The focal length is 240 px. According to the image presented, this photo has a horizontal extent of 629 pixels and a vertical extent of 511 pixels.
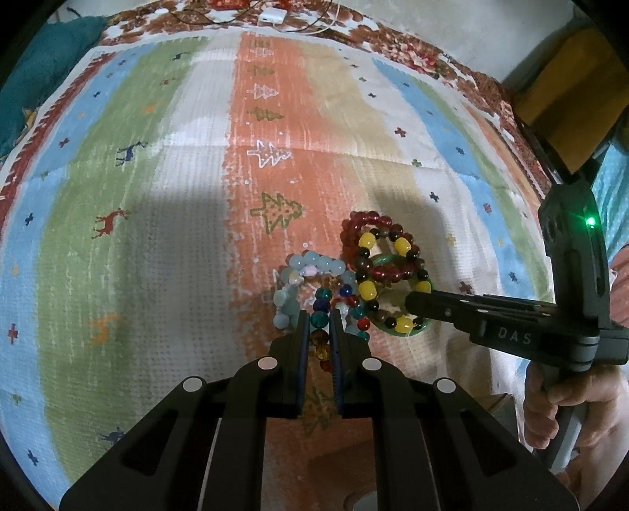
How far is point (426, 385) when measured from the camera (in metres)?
0.07

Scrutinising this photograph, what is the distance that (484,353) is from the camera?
194mm

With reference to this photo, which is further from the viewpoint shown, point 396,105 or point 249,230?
point 396,105

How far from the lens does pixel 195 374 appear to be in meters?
0.12

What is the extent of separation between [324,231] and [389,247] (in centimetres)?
6.3

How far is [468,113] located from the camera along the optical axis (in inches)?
21.34

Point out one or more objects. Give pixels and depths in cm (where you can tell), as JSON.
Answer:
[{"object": "pale blue bead bracelet", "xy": [311, 263]}, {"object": "multicolored bead bracelet", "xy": [321, 311]}, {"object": "striped blanket", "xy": [165, 220], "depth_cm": 15.7}]

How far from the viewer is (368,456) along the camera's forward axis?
13.3 cm

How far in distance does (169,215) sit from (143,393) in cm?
13.1

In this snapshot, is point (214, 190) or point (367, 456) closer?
point (367, 456)

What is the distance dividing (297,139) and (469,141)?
41.9 centimetres

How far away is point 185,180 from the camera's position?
17.5cm

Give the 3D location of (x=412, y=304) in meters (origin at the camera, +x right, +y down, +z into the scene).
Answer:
(0.073, 0.035, 0.175)

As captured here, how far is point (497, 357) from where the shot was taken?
198 mm

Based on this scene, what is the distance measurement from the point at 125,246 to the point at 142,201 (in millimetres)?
41

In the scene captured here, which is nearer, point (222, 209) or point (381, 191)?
point (222, 209)

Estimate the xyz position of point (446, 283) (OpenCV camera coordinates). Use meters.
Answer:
(0.131, 0.024, 0.223)

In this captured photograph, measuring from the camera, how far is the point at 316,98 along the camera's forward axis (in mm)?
285
